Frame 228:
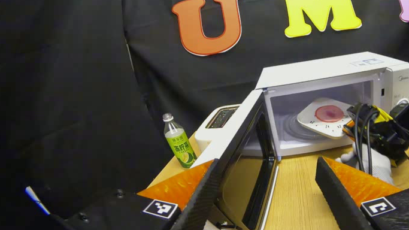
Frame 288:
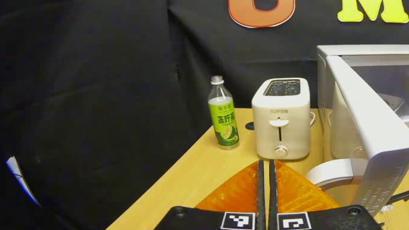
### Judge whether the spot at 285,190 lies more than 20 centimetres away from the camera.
No

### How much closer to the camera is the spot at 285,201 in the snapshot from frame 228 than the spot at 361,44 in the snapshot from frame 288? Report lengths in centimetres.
13.8 centimetres

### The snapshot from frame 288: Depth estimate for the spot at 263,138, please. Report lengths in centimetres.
38.7 centimetres

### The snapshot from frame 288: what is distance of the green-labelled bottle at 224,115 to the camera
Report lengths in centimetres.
44.3 centimetres

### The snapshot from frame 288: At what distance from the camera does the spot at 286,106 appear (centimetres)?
33.2 centimetres

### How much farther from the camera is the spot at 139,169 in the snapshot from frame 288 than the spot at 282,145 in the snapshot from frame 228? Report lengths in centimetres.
28.8 centimetres

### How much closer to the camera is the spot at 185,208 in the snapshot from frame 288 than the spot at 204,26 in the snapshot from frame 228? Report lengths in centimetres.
60.5 centimetres

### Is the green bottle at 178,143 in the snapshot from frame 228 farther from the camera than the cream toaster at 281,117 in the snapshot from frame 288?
Yes

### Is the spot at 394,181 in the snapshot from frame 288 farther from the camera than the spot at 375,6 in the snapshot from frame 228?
No

